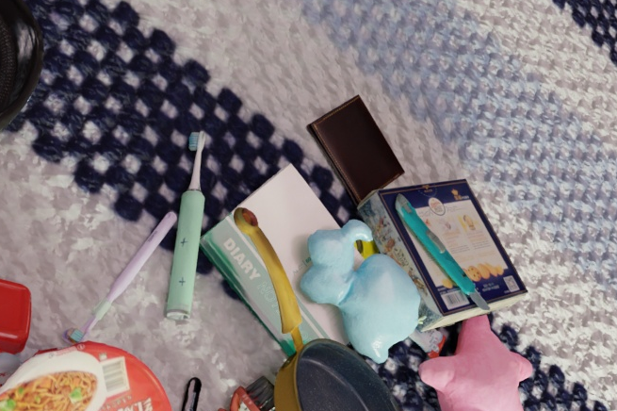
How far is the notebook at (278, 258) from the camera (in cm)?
100.9
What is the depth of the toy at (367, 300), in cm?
100.1
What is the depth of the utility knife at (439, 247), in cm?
104.9
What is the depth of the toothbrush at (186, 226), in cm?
95.8
